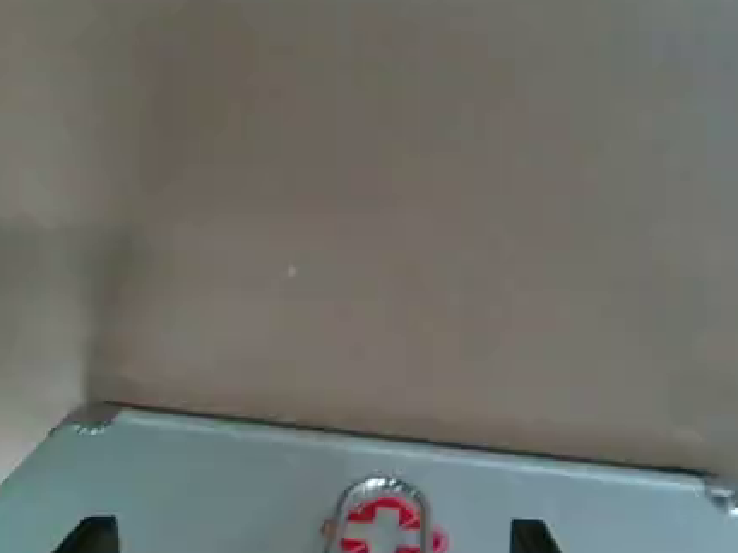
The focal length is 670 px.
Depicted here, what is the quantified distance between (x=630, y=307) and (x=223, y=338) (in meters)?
0.137

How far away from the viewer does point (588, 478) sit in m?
0.216

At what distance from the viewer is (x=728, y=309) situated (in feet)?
0.681

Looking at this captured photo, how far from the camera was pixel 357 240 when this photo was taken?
0.703 ft

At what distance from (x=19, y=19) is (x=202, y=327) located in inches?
4.39

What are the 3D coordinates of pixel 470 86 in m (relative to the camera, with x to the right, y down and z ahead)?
(0.029, -0.054, 0.194)

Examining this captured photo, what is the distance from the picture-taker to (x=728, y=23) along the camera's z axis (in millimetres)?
180

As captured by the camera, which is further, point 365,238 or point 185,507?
point 365,238

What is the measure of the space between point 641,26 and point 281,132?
10.5cm

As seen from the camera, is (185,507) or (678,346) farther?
(678,346)

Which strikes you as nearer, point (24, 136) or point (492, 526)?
point (492, 526)

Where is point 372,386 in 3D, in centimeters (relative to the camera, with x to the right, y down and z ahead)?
(0.1, 3.9, 23.3)

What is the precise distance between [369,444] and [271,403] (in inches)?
1.58

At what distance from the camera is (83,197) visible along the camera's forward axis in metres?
0.221

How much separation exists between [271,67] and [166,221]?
6.2 centimetres

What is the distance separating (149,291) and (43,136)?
0.199ft

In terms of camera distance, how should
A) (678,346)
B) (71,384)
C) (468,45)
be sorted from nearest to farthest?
(468,45) < (678,346) < (71,384)

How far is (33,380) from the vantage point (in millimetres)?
250

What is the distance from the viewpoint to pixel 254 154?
8.22 inches

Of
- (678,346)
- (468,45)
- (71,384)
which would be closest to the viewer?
(468,45)

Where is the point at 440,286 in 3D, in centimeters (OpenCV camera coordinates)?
(2.3, 0.3, 21.7)

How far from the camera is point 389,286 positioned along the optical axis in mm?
219

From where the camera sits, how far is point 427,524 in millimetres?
177
